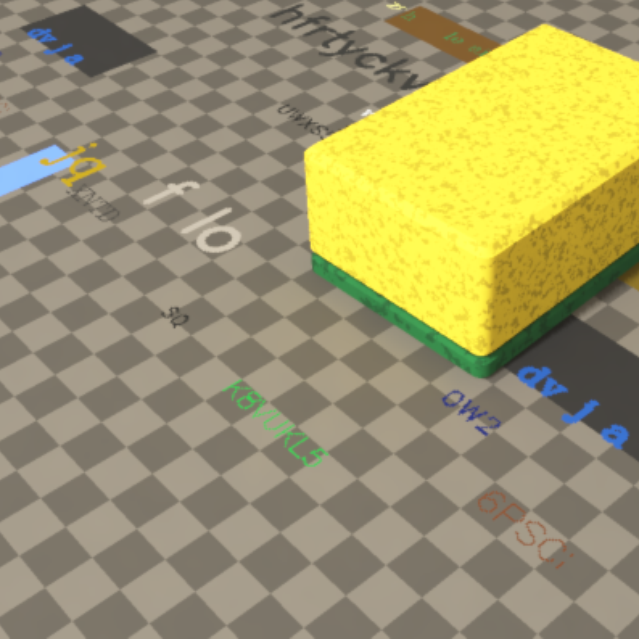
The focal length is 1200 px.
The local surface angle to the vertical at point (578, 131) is 90 degrees.
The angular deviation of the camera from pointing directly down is 49 degrees.
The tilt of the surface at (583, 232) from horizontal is 90 degrees.
